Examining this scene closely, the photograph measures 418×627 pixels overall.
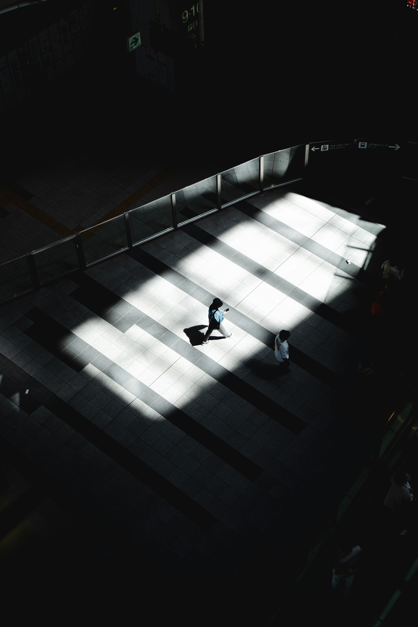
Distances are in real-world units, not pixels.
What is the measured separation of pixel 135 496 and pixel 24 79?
41.0 feet

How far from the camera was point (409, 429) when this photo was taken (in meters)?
9.71

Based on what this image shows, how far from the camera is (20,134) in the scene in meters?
16.6

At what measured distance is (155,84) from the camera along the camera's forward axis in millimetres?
17953

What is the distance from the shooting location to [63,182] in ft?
50.6

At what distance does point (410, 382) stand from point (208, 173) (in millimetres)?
7790

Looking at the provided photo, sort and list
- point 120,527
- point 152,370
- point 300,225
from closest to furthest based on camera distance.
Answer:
point 120,527, point 152,370, point 300,225

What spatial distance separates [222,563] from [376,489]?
268cm

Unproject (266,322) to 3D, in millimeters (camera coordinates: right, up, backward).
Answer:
(1161, -186, -12211)

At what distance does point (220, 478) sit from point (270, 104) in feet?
33.4

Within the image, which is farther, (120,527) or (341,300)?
(341,300)

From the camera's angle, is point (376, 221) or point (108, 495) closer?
point (108, 495)

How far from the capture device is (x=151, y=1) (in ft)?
51.8

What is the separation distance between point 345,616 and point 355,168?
1031 centimetres

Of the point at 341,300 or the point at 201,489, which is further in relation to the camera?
the point at 341,300

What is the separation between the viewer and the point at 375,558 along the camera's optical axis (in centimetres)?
889

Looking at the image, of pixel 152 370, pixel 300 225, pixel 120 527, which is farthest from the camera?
pixel 300 225

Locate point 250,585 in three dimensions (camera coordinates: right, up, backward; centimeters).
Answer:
(58, -380, -838)

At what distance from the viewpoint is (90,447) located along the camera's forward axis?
10.5 metres

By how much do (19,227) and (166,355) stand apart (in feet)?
17.8

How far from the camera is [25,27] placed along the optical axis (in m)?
15.3

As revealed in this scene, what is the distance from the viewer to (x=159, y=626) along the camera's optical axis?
862cm

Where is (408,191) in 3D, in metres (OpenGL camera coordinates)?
(4.89, 2.98, -14.70)
